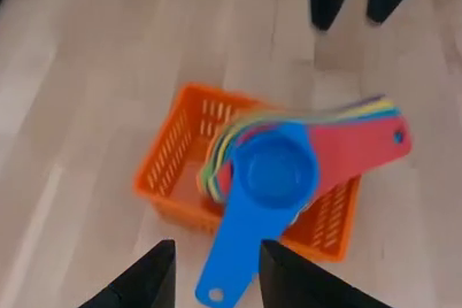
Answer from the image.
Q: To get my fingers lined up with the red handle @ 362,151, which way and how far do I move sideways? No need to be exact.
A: Roughly 0.11 meters right.
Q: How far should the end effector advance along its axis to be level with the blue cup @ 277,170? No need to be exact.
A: The blue cup @ 277,170 is 0.14 meters ahead.
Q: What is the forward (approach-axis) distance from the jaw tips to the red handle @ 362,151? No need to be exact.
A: It's 0.15 meters.
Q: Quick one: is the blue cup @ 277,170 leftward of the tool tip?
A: no
